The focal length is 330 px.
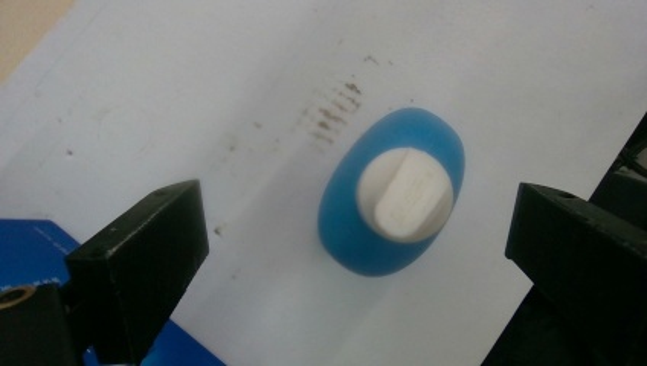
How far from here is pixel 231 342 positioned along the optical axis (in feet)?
0.941

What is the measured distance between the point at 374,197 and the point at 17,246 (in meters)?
0.270

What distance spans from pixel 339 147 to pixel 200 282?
0.173 m

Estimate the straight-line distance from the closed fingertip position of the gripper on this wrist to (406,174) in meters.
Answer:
0.021

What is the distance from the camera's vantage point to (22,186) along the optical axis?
297 millimetres

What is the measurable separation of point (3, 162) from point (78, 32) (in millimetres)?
137

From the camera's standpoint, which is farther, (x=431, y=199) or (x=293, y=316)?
(x=293, y=316)

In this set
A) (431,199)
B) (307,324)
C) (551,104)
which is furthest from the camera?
(551,104)

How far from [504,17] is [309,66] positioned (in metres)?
0.196

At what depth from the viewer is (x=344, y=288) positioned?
0.292 meters

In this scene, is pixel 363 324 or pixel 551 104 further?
pixel 551 104

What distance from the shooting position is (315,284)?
0.960 feet

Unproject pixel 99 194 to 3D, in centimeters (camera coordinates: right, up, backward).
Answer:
(-20.2, -1.0, -29.7)

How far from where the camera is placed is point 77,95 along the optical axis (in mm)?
305

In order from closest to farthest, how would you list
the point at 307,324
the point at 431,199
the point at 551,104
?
the point at 431,199 → the point at 307,324 → the point at 551,104

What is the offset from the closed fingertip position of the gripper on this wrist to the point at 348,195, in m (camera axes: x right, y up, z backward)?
(0.000, 0.003, -0.014)

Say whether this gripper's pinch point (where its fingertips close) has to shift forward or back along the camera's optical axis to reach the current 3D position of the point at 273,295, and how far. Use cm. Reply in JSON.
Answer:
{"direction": "forward", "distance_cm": 17.8}

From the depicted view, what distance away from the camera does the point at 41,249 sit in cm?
24.9

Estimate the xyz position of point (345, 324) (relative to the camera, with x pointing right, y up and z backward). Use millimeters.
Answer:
(19, -123, -290)

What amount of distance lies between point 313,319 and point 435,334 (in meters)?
0.108

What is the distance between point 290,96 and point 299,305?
18.9 cm

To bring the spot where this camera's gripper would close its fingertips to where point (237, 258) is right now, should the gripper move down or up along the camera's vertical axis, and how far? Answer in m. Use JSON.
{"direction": "down", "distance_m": 0.059}

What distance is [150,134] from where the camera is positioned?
303 mm

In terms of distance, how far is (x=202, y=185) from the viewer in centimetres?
29.9

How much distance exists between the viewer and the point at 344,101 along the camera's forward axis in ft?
1.013

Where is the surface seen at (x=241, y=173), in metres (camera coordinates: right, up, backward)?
(-0.074, 0.009, -0.301)

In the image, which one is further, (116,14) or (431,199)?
(116,14)
